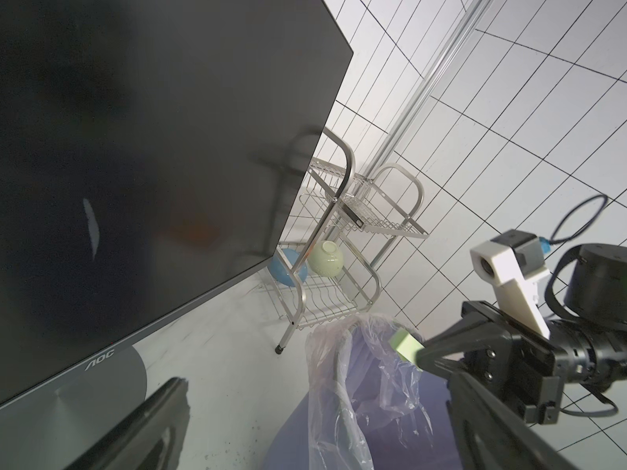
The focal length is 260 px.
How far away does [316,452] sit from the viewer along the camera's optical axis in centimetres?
23.2

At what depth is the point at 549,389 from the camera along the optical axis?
21.3 centimetres

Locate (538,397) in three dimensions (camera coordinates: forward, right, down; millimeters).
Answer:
(216, 177, 120)

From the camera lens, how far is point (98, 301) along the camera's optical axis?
18.1 centimetres

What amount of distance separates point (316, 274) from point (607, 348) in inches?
26.74

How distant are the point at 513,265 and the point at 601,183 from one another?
561mm

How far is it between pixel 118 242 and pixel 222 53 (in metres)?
0.134

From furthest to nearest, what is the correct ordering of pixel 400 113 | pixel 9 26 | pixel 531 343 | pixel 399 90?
pixel 400 113 > pixel 399 90 > pixel 531 343 > pixel 9 26

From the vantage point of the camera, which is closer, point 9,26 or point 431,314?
point 9,26

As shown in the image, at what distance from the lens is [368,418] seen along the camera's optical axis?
1.391ft

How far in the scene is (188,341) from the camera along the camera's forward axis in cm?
48.7

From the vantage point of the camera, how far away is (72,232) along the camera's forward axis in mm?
141

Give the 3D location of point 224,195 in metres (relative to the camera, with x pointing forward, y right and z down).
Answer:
(0.239, -0.082, -0.034)

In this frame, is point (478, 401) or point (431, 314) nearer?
point (478, 401)

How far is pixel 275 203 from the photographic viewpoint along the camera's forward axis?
0.344 m

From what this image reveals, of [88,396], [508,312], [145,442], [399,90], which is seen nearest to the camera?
[145,442]

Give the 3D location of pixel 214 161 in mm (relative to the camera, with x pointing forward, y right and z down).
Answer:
(207, -79, -55)

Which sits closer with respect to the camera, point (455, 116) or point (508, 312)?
point (508, 312)

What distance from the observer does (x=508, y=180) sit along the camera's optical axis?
65.9cm

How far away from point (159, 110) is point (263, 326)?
535mm

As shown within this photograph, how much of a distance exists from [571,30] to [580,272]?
2.043 feet

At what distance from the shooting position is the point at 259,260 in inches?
16.05

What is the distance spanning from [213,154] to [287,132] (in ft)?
0.319
